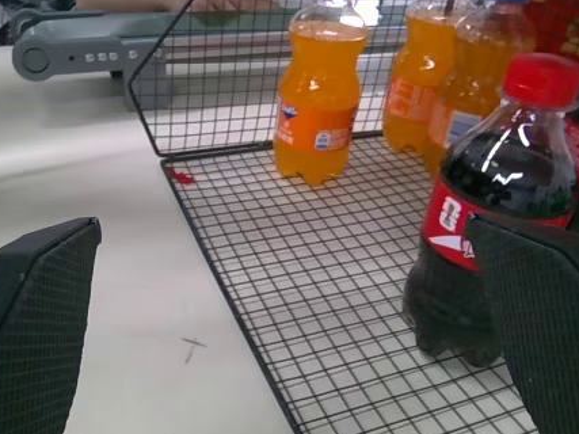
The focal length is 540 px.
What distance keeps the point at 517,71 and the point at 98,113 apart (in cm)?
40.0

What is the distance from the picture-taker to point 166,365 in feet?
0.889

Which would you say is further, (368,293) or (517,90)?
(368,293)

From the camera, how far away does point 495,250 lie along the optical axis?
0.311ft

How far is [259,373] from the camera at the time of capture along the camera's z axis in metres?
0.274

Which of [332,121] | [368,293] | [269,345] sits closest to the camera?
[269,345]

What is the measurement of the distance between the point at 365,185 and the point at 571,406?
37.1 cm

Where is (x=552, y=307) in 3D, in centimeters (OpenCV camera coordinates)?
(3.7, 1.3, 8.0)

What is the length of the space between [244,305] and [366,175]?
0.626 feet

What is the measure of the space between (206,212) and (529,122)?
0.736ft

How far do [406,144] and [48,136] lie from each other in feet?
1.056

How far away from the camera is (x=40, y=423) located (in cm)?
6.9

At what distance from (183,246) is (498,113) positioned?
0.205 m

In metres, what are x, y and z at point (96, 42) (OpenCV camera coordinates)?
(-0.177, -0.162, 0.475)

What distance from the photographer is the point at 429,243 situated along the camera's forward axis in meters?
0.271

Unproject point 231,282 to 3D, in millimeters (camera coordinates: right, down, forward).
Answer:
(-35, 40, 326)

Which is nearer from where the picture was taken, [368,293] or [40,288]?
[40,288]

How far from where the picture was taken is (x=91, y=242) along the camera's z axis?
94mm

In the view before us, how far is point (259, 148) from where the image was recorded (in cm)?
47.5

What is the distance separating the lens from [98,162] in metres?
0.434

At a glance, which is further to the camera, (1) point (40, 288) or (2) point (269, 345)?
(2) point (269, 345)

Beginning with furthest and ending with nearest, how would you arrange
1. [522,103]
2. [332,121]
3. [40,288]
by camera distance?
[332,121]
[522,103]
[40,288]

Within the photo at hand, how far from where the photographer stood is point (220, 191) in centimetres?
41.2
